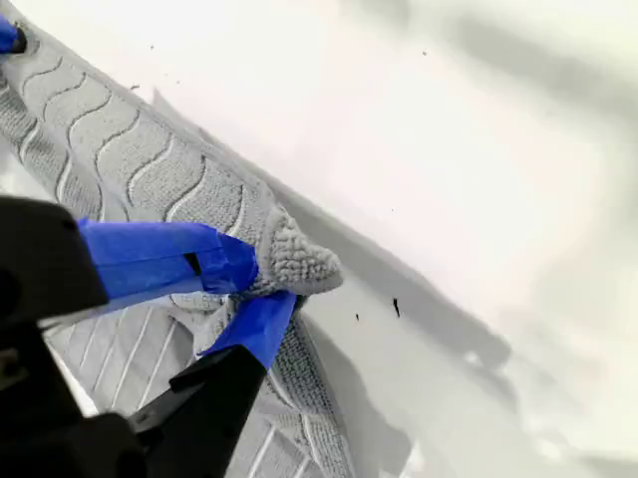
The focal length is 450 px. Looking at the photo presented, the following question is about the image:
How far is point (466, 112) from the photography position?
0.668 ft

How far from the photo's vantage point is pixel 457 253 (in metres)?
0.206

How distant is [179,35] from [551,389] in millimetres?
309

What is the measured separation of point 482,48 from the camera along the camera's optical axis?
19.9 centimetres

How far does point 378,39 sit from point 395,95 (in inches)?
1.22

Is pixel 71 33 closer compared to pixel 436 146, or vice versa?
pixel 436 146

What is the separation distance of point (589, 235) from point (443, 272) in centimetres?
6.1

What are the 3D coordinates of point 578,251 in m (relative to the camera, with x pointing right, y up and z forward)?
(0.103, -0.005, 0.182)

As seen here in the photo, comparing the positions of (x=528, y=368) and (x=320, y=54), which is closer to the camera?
(x=528, y=368)

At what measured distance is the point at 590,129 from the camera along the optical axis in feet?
0.586

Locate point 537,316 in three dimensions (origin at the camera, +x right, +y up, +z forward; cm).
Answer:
(9.0, -3.3, 18.9)

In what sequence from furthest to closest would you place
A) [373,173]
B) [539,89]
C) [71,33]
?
[71,33] → [373,173] → [539,89]

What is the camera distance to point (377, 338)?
0.742 feet

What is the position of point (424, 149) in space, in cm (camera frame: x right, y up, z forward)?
(4.8, 4.2, 21.5)

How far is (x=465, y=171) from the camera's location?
0.671 ft

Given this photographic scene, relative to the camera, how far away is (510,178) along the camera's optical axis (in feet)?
0.637

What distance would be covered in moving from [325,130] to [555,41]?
0.115m

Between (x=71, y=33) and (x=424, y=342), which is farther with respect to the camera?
(x=71, y=33)

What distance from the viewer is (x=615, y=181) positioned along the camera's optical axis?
0.175 meters

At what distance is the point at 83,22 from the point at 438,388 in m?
0.401

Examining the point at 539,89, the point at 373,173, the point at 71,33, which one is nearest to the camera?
the point at 539,89

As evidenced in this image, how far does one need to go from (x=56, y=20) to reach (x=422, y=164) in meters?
0.376

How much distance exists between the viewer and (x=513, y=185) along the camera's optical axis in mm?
194
